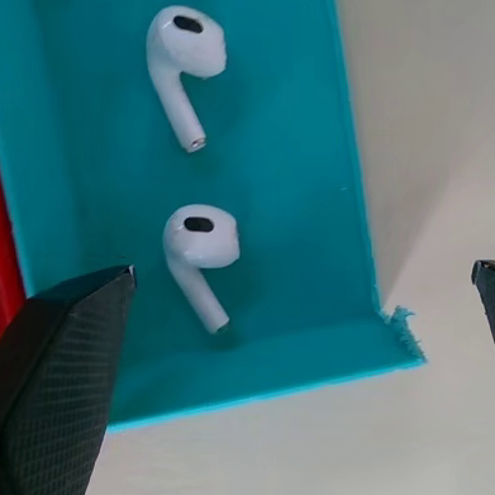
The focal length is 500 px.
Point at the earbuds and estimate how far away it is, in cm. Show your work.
Location: (185, 67)
Edge pixels: (167, 116), (198, 10)
Apparent span = sqrt((198 - 167)^2 + (116 - 10)^2) = 110 px
True span: about 2.6 cm
Distance from the camera = focal length * true span / apparent span = 500 * 2.6 / 110 = 11.8 cm
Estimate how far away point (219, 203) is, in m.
0.135
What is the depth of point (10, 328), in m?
0.068
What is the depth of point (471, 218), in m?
0.149
